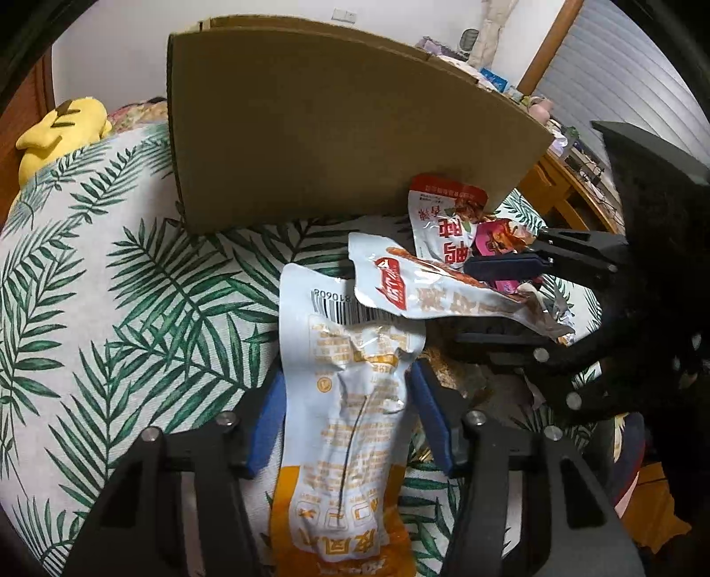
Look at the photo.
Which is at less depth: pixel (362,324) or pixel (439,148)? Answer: pixel (362,324)
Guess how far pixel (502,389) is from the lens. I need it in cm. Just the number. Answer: 15.8
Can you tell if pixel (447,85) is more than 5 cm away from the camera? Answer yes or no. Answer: Yes.
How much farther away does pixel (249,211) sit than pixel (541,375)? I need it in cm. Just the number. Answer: 4.6
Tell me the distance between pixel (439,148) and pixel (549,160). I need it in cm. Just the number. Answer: 131.4
